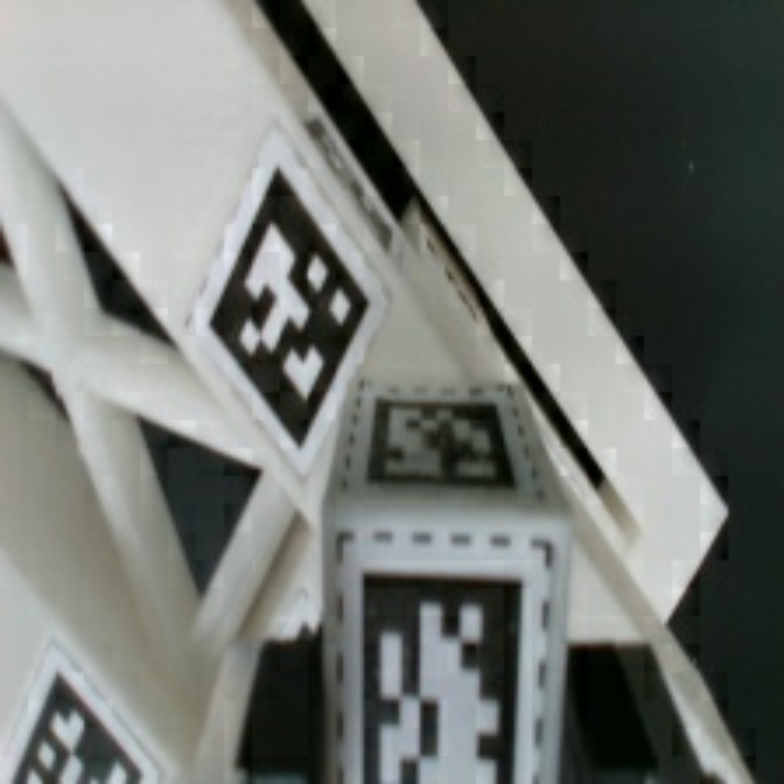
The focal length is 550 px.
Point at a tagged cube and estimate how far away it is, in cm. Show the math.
Position in the image: (446, 533)
Edge pixels: (327, 584), (565, 584)
Span in the image = 565 - 327 = 238 px
True span ~ 2.8 cm
Depth = focal length * true span / span in the image = 550 * 2.8 / 238 = 6.5 cm
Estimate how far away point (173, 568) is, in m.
0.117
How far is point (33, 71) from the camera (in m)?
0.088
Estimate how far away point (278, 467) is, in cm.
9.9
